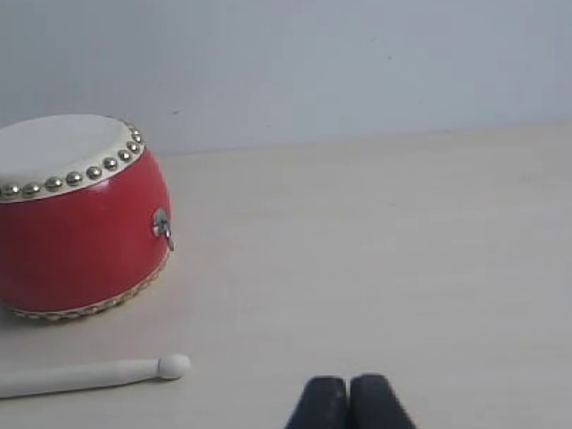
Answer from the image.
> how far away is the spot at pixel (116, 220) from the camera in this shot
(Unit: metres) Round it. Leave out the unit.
0.46
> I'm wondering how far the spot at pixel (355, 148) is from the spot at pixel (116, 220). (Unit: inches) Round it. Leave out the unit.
12
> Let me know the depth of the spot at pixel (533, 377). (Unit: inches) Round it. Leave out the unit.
15
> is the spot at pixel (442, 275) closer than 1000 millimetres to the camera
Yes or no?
Yes
